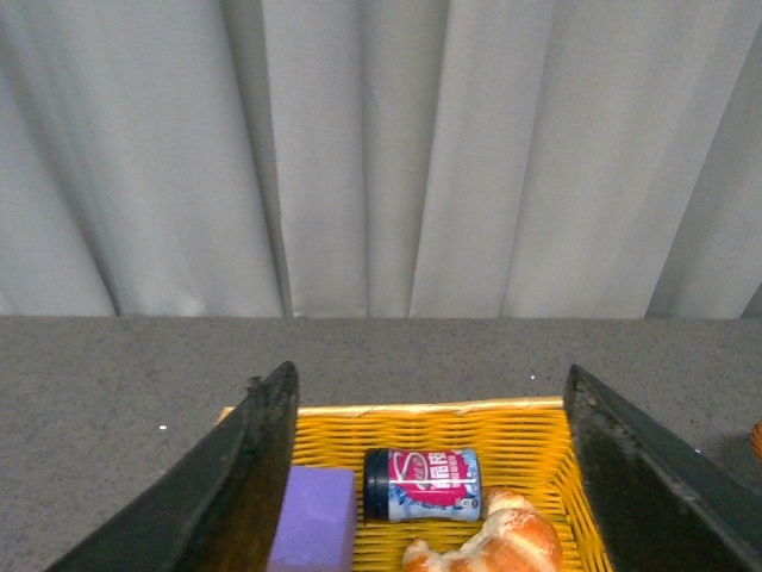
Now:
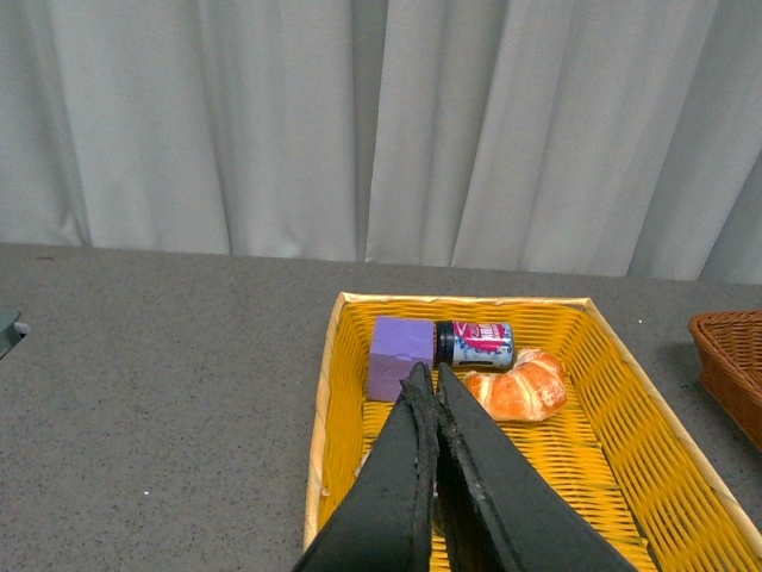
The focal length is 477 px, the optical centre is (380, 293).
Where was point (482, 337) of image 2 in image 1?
[433, 483]
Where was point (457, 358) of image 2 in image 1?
[396, 516]
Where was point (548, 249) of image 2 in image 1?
[539, 289]
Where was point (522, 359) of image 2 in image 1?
[494, 520]
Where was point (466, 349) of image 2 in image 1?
[407, 505]
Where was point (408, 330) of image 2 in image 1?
[310, 495]
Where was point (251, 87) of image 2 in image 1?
[91, 92]
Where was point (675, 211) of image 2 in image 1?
[715, 230]
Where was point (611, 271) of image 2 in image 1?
[626, 311]
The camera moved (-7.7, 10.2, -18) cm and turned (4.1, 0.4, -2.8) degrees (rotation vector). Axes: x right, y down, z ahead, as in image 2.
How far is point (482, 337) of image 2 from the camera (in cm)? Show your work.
In image 1: (433, 483)
Lens distortion: small
Corrected for the turn = (433, 483) rotated by (-4.1, -0.4, 2.8) degrees = (421, 526)
Disparity in y = 526 - 337 = 189 px
Pixels from centre = 526 - 293 = 233 px
Depth = (focal length × move down - pixels from centre × move ahead) / disparity = (477 × 10.2 - 233 × (-18)) / 189 = (4865.4 - (-4194)) / 189 = 9059.4 / 189 = 47.9 cm
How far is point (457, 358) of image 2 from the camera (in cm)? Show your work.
In image 1: (396, 516)
Lens distortion: small
Corrected for the turn = (396, 516) rotated by (-4.1, -0.4, 2.8) degrees = (381, 560)
Disparity in y = 560 - 358 = 202 px
Pixels from centre = 560 - 293 = 267 px
Depth = (focal length × move down - pixels from centre × move ahead) / disparity = (477 × 10.2 - 267 × (-18)) / 202 = (4865.4 - (-4806)) / 202 = 9671.4 / 202 = 47.9 cm
